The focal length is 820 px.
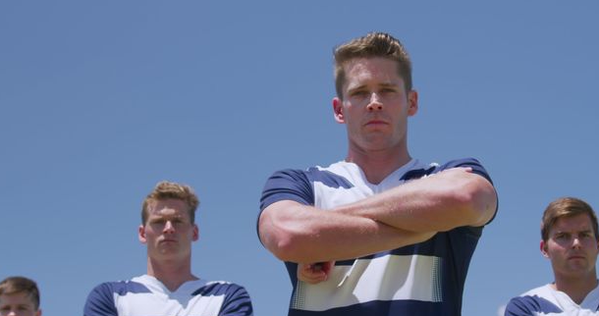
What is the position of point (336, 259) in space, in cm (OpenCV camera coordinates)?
(14, 39, 312)

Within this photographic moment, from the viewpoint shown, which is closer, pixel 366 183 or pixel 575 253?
pixel 366 183

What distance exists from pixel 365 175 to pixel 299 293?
65cm

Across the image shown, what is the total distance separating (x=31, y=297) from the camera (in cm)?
747

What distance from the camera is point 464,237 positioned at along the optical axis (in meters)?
3.34

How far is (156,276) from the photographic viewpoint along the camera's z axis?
577cm

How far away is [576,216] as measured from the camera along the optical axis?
17.8ft

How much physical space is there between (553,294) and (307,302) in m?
2.65

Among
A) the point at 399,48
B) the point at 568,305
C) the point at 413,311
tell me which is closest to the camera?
the point at 413,311

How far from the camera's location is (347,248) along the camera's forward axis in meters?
3.09

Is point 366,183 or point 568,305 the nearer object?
point 366,183

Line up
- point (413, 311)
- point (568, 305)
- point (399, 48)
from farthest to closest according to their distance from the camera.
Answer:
point (568, 305), point (399, 48), point (413, 311)

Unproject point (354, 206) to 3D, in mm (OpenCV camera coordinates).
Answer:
(217, 190, 3184)

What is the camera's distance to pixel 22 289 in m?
7.43

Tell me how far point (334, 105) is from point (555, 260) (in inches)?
94.1

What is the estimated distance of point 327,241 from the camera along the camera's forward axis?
309 centimetres

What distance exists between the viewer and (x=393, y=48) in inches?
144

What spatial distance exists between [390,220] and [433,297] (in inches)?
14.2

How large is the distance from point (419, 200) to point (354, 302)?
47 centimetres

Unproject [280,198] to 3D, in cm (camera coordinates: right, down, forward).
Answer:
(-8, 17, 345)

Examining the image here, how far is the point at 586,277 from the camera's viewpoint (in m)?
5.28

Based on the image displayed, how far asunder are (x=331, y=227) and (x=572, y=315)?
265 centimetres

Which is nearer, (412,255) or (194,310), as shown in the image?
(412,255)
